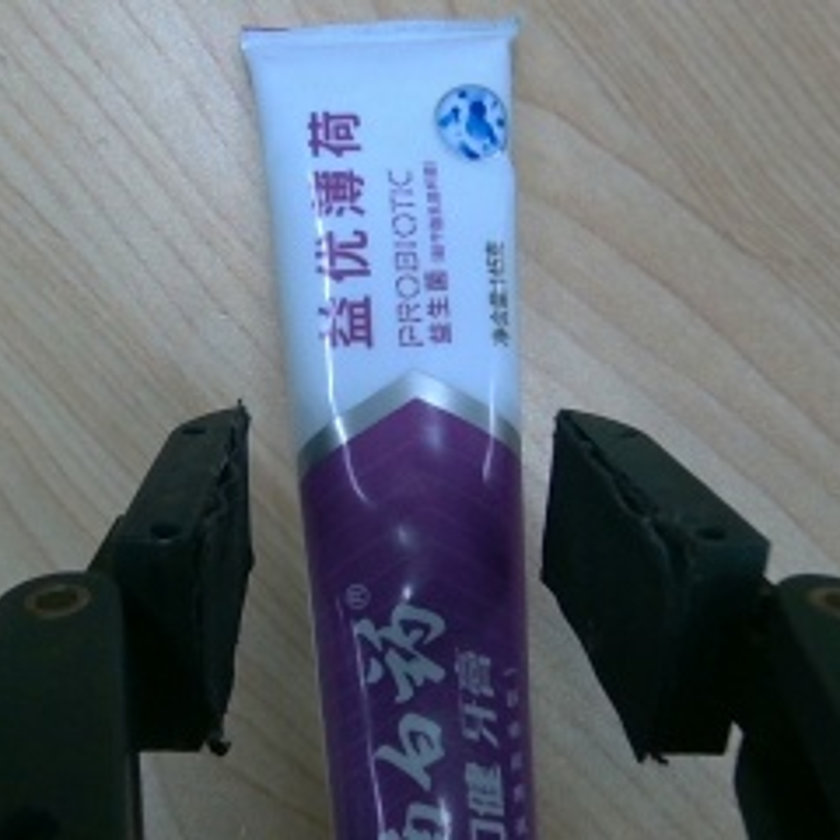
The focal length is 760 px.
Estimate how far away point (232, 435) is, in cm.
10.4
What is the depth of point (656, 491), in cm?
7.7
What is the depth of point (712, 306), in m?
0.131
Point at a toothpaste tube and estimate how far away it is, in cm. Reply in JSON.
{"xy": [383, 96], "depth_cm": 12.0}
